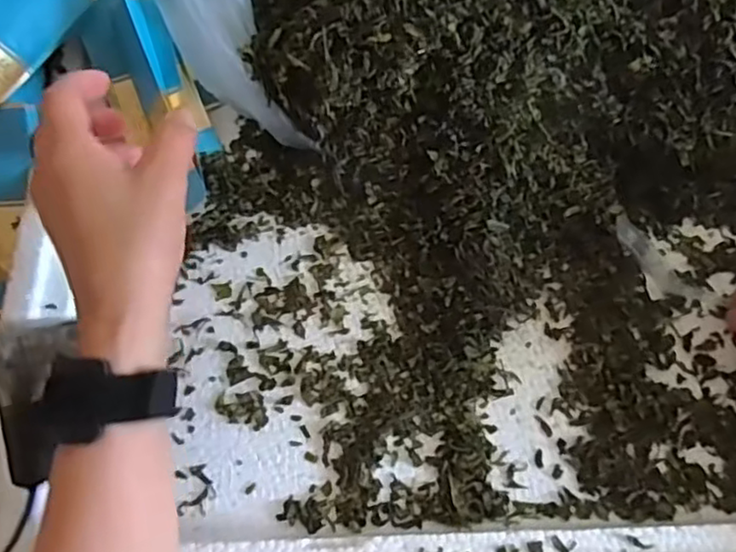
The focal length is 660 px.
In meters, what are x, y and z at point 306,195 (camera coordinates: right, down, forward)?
(-0.039, -0.053, 0.430)

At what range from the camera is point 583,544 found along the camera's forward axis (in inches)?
13.46

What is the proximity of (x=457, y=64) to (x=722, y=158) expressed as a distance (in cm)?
18.9

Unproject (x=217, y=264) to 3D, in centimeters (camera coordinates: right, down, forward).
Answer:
(-9.4, -0.8, 42.5)

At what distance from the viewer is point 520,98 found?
387 millimetres

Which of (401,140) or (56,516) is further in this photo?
(401,140)

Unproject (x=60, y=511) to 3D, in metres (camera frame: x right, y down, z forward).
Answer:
(-0.125, 0.096, 0.281)

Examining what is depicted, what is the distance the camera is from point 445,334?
15.56 inches

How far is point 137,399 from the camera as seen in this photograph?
0.936ft

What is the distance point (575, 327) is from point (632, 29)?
18.0 cm

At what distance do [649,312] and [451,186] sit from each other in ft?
0.478

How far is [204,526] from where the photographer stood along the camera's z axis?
36.7 centimetres

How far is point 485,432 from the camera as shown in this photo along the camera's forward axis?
1.255 feet

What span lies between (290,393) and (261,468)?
0.044m

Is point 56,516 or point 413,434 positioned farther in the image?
point 413,434

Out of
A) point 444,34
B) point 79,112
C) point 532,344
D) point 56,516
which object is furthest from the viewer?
point 532,344

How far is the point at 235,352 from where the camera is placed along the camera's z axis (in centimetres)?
40.1

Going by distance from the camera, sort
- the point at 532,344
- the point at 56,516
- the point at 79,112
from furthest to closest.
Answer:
1. the point at 532,344
2. the point at 79,112
3. the point at 56,516

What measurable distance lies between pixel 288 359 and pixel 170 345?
0.071 metres

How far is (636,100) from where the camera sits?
0.394m

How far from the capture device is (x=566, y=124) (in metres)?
0.407

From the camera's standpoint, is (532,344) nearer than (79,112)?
No

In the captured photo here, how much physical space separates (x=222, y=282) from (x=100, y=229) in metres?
0.126
